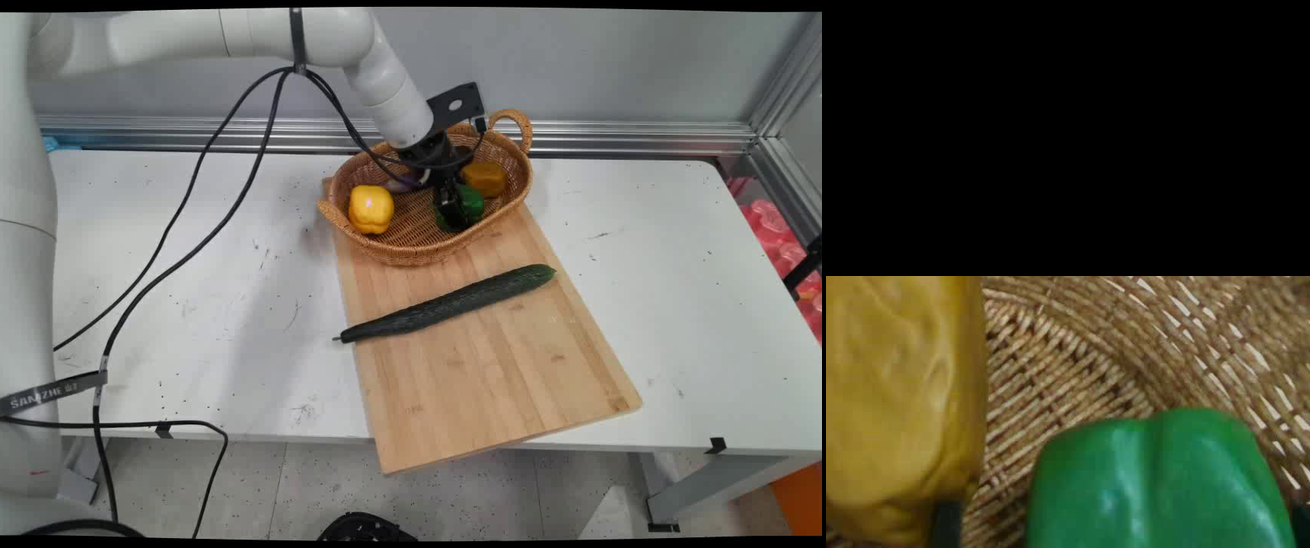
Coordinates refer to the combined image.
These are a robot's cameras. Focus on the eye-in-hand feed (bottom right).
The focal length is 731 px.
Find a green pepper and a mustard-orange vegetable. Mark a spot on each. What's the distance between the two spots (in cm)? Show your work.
Green pepper: at (1162, 526), depth ≈ 16.1 cm
Mustard-orange vegetable: at (883, 381), depth ≈ 18.1 cm
Gap across the image ≈ 7.2 cm
Depth gap = 18.1 − 16.1 = 2.0 cm
Distance = √(gap across the image² + depth gap²) = √(7.2² + 2.0²) = 7.5 cm
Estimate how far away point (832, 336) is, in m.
0.184
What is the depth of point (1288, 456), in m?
0.199
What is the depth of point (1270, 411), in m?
0.198
